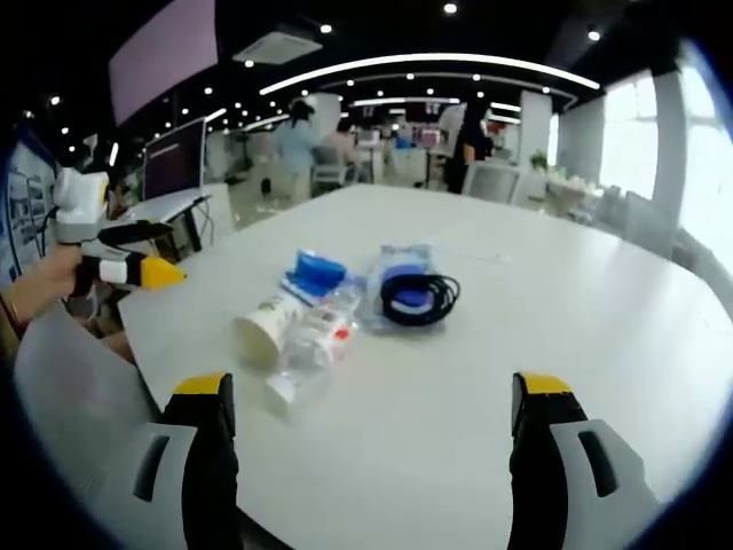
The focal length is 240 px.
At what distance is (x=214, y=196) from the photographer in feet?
5.51

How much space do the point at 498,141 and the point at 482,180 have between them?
4.22 meters

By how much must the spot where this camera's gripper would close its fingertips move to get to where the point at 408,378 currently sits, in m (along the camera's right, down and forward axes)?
(0.030, 0.065, 0.121)

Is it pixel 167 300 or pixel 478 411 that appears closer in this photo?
pixel 478 411

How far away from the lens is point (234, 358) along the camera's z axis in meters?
0.27

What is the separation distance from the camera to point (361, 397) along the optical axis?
22.9 centimetres

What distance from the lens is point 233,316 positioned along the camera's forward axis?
0.34 metres

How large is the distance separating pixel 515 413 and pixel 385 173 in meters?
4.21

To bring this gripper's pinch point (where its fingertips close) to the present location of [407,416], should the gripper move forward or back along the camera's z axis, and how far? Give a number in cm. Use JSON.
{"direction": "forward", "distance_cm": 7.9}

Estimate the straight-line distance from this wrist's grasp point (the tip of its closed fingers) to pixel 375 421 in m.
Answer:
0.12

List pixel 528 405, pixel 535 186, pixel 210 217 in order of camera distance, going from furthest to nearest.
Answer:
pixel 535 186 > pixel 210 217 > pixel 528 405

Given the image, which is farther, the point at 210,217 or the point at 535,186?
the point at 535,186

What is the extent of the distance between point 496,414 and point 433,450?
78 millimetres

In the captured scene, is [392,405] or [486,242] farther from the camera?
[486,242]

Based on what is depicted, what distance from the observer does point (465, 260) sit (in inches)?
18.90

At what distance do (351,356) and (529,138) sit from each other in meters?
5.77

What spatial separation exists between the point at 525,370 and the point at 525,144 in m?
5.63

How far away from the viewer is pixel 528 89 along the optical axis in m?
3.30

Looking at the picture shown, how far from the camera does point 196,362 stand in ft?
0.81

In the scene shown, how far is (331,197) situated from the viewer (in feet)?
3.16

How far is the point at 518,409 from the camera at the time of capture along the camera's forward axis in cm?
7.2

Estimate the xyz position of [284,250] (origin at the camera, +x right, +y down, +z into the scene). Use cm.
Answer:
(-20.0, -4.5, 53.5)

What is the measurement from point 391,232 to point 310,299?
0.32 metres

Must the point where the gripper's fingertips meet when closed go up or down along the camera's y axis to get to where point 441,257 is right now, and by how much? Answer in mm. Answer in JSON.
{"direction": "up", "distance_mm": 82}

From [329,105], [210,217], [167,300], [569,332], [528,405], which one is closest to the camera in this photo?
[528,405]

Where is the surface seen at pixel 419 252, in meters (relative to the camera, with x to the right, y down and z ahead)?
(0.094, -0.034, 0.464)

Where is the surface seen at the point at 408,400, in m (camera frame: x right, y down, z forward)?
(0.038, 0.135, 0.223)
